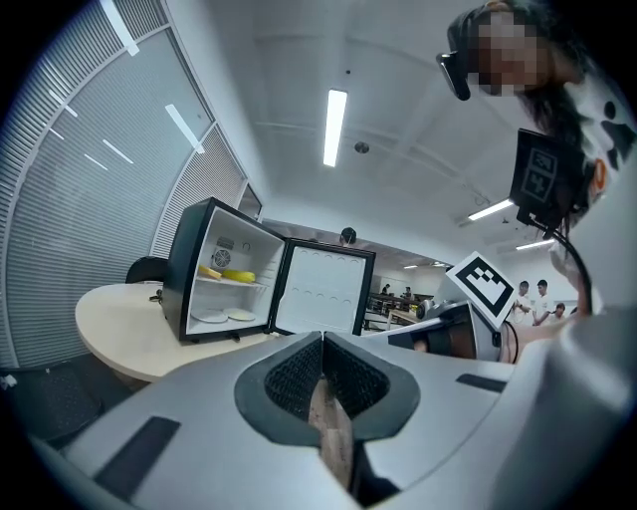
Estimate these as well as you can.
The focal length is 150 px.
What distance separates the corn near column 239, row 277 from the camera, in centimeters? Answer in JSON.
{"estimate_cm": 61.6}
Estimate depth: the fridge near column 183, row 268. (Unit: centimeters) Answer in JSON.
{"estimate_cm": 37.4}
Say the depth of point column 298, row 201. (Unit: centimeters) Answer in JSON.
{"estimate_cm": 326.9}
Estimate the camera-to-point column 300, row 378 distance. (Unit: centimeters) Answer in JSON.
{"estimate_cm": 7.6}
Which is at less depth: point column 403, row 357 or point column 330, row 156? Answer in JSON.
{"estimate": "point column 403, row 357"}
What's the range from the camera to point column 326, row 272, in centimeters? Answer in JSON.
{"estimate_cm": 66.7}
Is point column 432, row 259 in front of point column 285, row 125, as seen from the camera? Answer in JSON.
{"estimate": false}
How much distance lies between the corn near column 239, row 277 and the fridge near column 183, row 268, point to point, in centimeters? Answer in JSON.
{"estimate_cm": 25.8}
